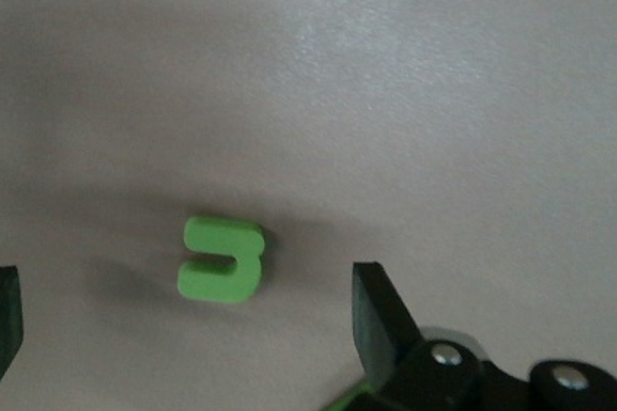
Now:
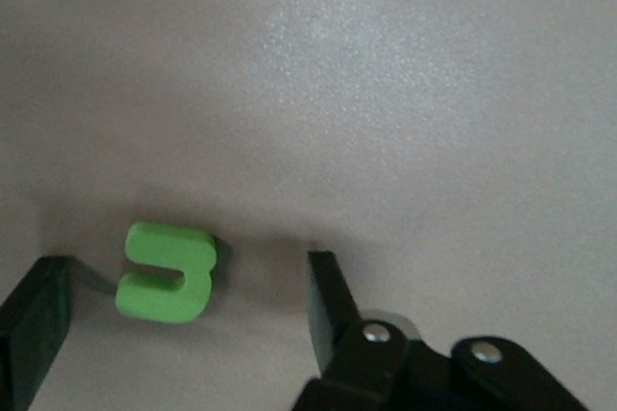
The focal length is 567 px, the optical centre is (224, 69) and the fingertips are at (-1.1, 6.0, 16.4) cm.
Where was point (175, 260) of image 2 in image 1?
[228, 248]
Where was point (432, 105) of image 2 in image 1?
[448, 101]
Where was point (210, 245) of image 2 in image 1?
[258, 233]
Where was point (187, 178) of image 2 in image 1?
[233, 174]
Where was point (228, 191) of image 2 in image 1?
[271, 185]
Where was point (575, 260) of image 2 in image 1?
[588, 234]
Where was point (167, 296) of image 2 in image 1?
[221, 279]
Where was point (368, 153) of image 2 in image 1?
[393, 146]
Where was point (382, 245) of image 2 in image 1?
[411, 229]
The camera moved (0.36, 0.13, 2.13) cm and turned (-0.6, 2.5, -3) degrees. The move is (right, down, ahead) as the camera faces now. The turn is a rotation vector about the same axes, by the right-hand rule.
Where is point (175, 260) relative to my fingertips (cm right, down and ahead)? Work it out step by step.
In image 1: (228, 248)
Lens distortion: small
With the camera's turn undone = (228, 248) rotated by (0.6, -2.5, 3) degrees = (194, 241)
Parallax in x = 194 − 175 = 19 px
Pixels from centre = 194 − 224 = -30 px
Depth = (focal length × move right − pixels from centre × move ahead) ÷ parallax = (567 × 0.36 − (-30) × 2.13) ÷ 19 = (204.12 − (-63.9)) ÷ 19 = 268.02 ÷ 19 = 14.1 cm
Right of the camera = (x − centre x) × depth ÷ focal length = (175 − 224) × 14.1 ÷ 567 = -1.2 cm
Down from the camera = (y − centre y) × depth ÷ focal length = (260 − 69) × 14.1 ÷ 567 = 4.7 cm
From the fingertips = (right, down, depth) − fingertips = (-1.2, 4.7, 14.1) − (-1.1, 6.0, 16.4) = (-0.1, -1.3, -2.3) cm
Is that point where the fingertips would close? maybe
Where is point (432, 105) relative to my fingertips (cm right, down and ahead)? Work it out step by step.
In image 1: (448, 101)
Lens distortion: small
With the camera's turn undone = (448, 101) rotated by (0.6, -2.5, 3) degrees = (418, 105)
Parallax in x = 418 − 432 = -14 px
Pixels from centre = 418 − 224 = 194 px
Depth = (focal length × move right − pixels from centre × move ahead) ÷ parallax = (567 × 0.36 − 194 × 2.13) ÷ (-14) = (204.12 − 413.22) ÷ (-14) = -209.1 ÷ (-14) = 14.9 cm
Right of the camera = (x − centre x) × depth ÷ focal length = (432 − 224) × 14.9 ÷ 567 = 5.5 cm
Down from the camera = (y − centre y) × depth ÷ focal length = (105 − 69) × 14.9 ÷ 567 = 0.9 cm
From the fingertips = (right, down, depth) − fingertips = (5.5, 0.9, 14.9) − (-1.1, 6.0, 16.4) = (6.6, -5.1, -1.5) cm
Is that point where the fingertips would close? no
